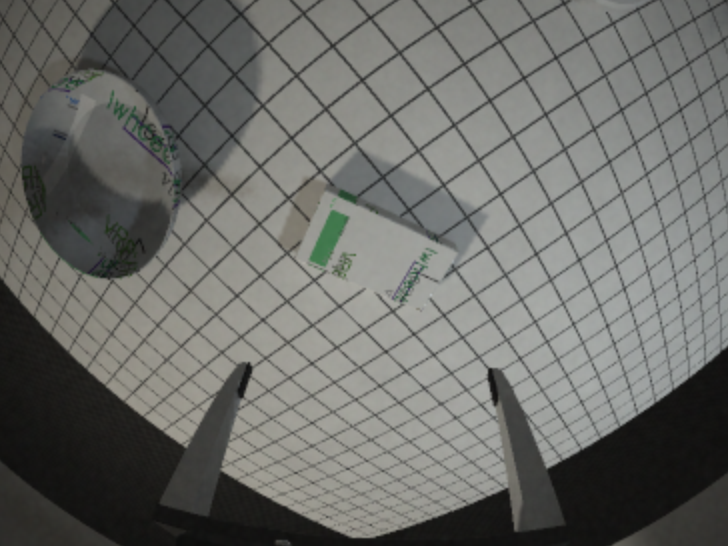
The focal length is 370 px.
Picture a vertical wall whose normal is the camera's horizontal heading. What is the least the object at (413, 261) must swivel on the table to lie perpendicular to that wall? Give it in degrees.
66 degrees.
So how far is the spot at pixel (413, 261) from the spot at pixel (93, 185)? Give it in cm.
24 cm.
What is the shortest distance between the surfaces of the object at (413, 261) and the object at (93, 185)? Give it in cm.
8 cm.
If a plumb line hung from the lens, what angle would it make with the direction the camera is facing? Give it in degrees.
28 degrees.
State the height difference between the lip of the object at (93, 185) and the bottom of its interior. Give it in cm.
3 cm.
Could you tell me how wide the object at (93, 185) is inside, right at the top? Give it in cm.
14 cm.
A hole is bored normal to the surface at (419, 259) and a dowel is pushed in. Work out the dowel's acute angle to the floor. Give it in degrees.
90 degrees.
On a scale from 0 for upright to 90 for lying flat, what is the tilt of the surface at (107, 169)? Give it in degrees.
90 degrees.
